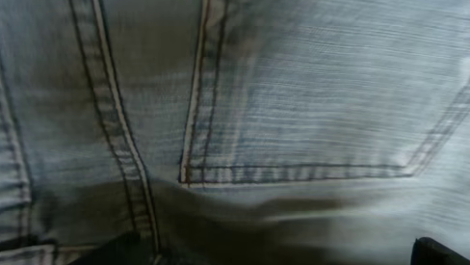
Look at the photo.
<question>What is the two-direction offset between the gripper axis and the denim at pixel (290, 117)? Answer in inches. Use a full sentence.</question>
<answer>To center the denim at pixel (290, 117) on the tool axis, the gripper moves 0.2 inches right and 0.8 inches up.</answer>
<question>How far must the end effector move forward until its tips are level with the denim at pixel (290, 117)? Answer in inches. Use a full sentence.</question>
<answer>The forward distance from the fingertips along the tool axis to the denim at pixel (290, 117) is 2.2 inches.</answer>
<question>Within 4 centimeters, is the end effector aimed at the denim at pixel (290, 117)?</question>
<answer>yes</answer>
